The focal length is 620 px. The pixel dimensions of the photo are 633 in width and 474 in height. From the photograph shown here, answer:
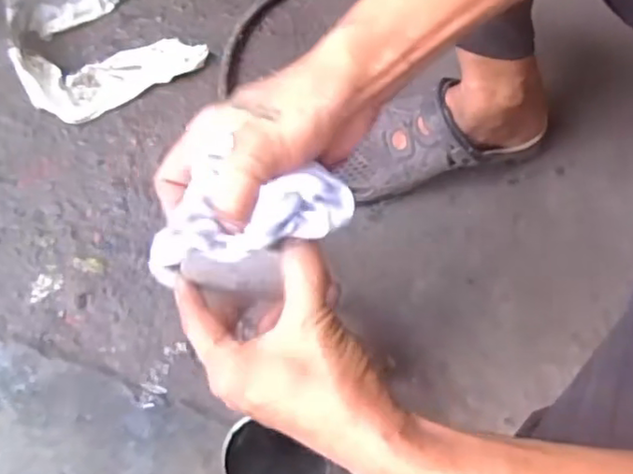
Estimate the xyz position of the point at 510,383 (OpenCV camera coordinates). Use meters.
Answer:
(0.189, 0.141, 0.608)

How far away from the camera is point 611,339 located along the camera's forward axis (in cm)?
41.8

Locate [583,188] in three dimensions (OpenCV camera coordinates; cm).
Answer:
(29.8, -5.4, 67.6)

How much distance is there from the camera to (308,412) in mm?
340

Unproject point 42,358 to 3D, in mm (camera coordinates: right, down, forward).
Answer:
(-256, 112, 609)

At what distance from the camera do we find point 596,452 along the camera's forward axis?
12.48 inches

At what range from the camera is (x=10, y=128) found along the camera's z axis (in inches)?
27.48

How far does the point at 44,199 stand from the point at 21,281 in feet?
0.30

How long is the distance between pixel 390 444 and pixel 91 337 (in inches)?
15.32

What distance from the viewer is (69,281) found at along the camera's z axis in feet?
2.10

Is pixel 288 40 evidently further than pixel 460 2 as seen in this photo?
Yes

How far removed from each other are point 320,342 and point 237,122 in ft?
0.42

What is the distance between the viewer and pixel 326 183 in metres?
0.35

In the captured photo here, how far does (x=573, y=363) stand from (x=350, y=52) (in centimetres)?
42.8

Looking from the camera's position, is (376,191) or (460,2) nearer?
(460,2)

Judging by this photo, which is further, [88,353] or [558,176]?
[558,176]

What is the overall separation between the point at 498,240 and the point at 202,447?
0.35 m

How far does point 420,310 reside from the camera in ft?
2.06

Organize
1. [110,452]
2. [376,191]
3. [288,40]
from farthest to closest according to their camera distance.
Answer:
1. [288,40]
2. [376,191]
3. [110,452]

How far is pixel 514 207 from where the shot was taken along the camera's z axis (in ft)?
2.16

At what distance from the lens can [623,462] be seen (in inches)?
11.98

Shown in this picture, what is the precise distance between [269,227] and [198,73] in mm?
430

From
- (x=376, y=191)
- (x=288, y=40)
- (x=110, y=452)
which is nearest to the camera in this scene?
(x=110, y=452)
